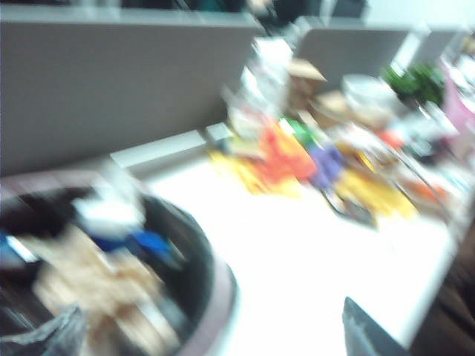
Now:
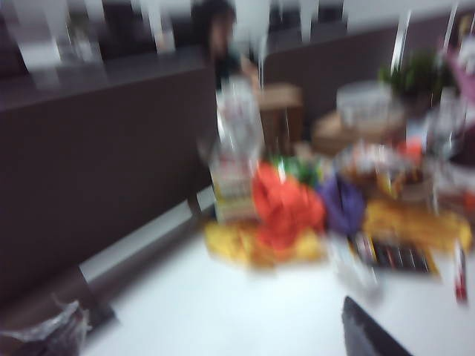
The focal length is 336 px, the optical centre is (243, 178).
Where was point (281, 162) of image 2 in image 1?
[288, 120]
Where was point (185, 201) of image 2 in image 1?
[197, 130]
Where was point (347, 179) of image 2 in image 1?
[336, 149]
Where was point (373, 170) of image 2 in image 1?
[359, 147]
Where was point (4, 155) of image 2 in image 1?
[83, 52]
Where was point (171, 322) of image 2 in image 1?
hidden
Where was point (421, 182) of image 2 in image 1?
[391, 166]
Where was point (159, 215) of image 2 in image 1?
[176, 136]
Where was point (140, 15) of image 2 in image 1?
out of view
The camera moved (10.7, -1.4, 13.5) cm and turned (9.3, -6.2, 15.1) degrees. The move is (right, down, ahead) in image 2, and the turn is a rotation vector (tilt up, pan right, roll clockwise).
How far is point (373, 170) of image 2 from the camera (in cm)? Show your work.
In image 1: (359, 147)
Lens distortion: small
With the camera's turn undone = (359, 147) rotated by (-9.3, 6.2, -15.1) degrees = (394, 166)
Disparity in x = 394 - 373 = 21 px
Pixels from centre = 394 - 243 = 151 px
Depth = (focal length * move right - pixels from centre * move ahead) / disparity = (336 * 10.7 - 151 * 13.5) / 21 = (3595.2 - 2038.5) / 21 = 1556.7 / 21 = 74.1 cm
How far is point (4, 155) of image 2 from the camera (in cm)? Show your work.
In image 1: (83, 52)
Lens distortion: small
With the camera's turn undone = (83, 52) rotated by (-9.3, 6.2, -15.1) degrees = (112, 152)
Disparity in x = 112 - 4 = 108 px
Pixels from centre = 112 - 243 = -131 px
Depth = (focal length * move right - pixels from centre * move ahead) / disparity = (336 * 10.7 - (-131) * 13.5) / 108 = (3595.2 - (-1768.5)) / 108 = 5363.7 / 108 = 49.7 cm
